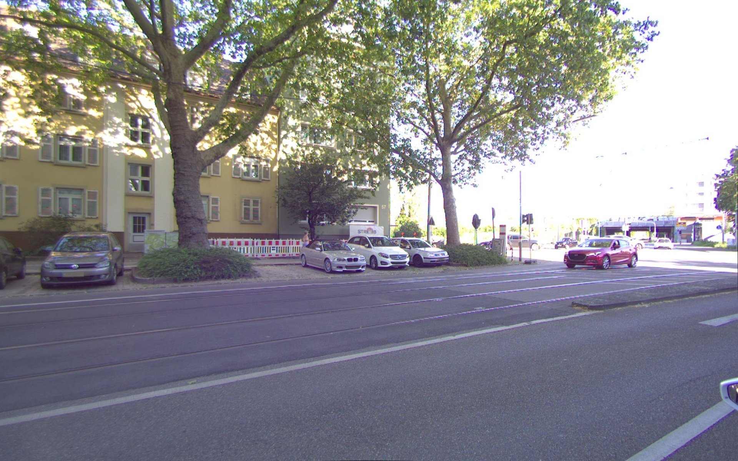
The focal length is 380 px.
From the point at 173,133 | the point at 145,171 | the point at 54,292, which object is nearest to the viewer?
the point at 54,292

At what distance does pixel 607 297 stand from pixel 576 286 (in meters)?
2.53

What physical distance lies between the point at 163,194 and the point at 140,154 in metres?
2.63

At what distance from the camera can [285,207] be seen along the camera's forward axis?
27.9 meters

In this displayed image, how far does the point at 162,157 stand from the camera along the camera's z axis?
23.8m

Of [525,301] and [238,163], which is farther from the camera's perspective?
[238,163]

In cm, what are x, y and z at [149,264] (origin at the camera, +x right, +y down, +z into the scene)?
(-732, 98, 1245)

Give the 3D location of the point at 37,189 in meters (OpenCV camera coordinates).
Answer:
(-18.28, -2.28, 20.67)

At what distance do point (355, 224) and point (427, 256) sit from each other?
1211 cm

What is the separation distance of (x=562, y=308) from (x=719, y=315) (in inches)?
107

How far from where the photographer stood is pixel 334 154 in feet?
98.7

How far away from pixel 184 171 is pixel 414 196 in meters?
52.8

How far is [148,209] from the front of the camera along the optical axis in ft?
76.9

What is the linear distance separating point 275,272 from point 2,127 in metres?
17.8

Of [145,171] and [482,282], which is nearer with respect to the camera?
[482,282]

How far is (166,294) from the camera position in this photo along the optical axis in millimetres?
8774

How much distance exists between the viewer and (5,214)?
2004 centimetres

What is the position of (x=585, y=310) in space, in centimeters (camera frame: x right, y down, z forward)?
(410, 143, 727)

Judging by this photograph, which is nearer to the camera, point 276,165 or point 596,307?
point 596,307

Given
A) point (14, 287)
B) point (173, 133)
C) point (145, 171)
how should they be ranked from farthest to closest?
point (145, 171) → point (173, 133) → point (14, 287)

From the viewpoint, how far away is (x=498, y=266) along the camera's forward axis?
17.9m

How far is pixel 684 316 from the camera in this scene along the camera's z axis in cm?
681

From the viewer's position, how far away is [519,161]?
26.6 metres
